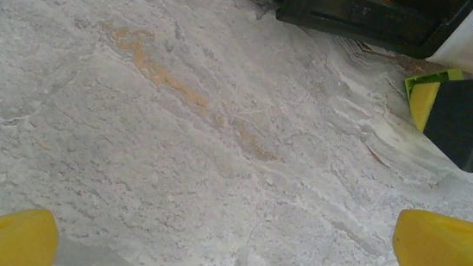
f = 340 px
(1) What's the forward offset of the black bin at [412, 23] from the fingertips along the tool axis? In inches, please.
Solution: 5.7 inches.
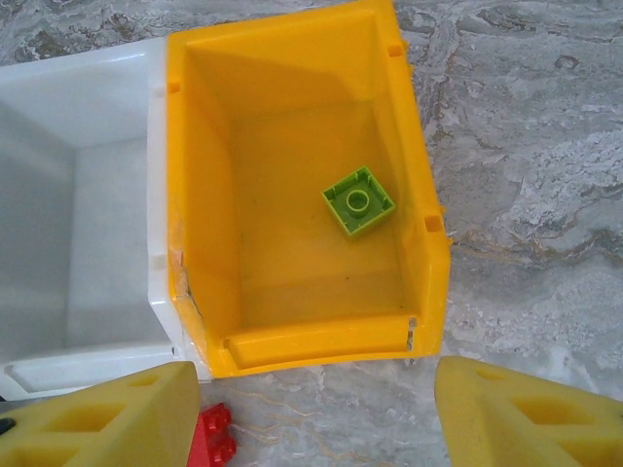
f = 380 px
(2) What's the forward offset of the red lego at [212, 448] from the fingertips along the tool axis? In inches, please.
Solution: 2.5 inches.
